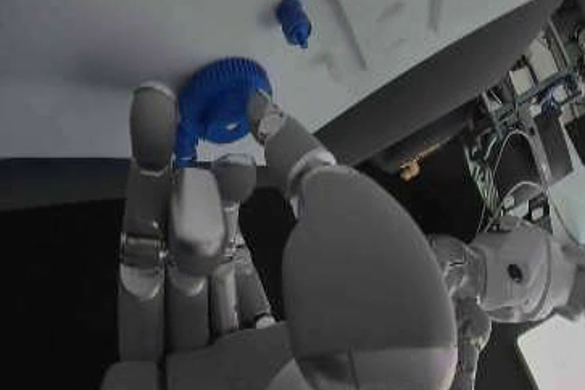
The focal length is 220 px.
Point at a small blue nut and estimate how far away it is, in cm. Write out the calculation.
Pixel: (297, 26)
Endpoints: (283, 0), (307, 48)
Apparent size = √((307 - 283)² + (48 - 0)²) = 54 px
Physical size ≈ 2.3 cm
Depth = focal length · physical size / apparent size = 220 · 2.3 / 54 = 9.4 cm
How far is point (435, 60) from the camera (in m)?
0.187
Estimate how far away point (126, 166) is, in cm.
16.9
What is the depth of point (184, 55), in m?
0.094
